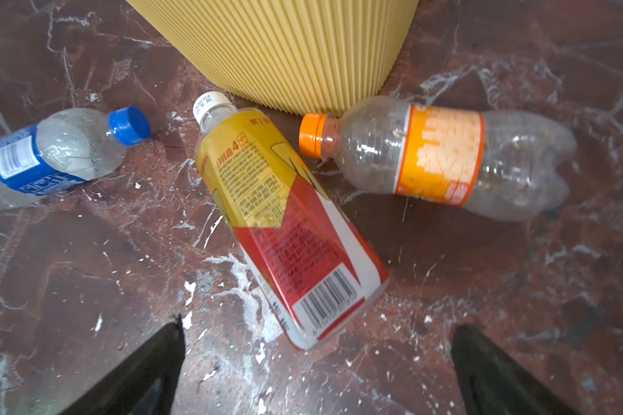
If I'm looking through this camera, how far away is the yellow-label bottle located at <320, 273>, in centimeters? 14.5
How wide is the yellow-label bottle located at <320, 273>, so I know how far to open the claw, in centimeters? 5.7
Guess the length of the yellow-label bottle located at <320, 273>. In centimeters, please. 18.0
